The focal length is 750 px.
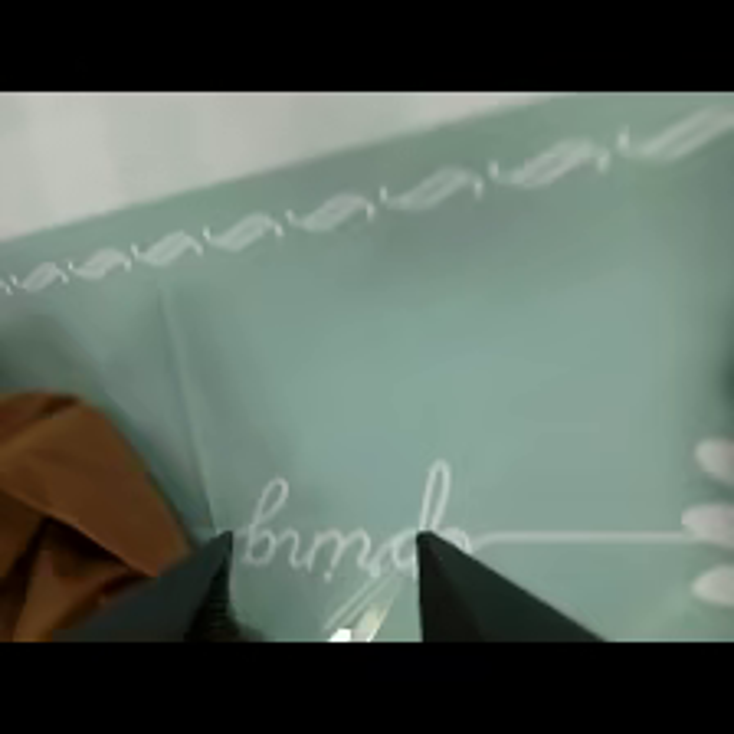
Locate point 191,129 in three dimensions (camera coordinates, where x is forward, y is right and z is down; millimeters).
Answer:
(275, -46, -102)

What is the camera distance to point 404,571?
0.280m

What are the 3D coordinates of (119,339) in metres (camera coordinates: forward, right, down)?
(0.318, -0.084, -0.029)

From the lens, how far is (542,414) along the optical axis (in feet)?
0.786

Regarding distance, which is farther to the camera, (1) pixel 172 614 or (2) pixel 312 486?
(2) pixel 312 486

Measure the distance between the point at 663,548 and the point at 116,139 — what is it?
0.800 feet

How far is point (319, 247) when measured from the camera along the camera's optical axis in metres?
0.262

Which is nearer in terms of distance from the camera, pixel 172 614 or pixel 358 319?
pixel 172 614

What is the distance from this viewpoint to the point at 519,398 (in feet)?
0.792

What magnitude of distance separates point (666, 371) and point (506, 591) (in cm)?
10.2

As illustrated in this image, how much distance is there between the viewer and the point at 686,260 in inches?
8.25

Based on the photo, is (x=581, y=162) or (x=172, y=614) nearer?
(x=172, y=614)

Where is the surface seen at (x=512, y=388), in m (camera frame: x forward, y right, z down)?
(0.242, 0.063, -0.006)

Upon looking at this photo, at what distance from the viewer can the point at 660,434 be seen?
224 mm

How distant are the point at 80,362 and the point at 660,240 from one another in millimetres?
236

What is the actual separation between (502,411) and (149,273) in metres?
0.150

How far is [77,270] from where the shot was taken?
318mm

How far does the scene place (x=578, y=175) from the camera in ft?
0.716

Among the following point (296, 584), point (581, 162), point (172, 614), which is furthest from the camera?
point (296, 584)

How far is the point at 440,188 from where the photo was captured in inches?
9.36

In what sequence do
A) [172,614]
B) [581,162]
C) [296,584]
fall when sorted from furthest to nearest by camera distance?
1. [296,584]
2. [581,162]
3. [172,614]

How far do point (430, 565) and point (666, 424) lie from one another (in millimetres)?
95

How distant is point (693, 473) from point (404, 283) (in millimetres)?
106
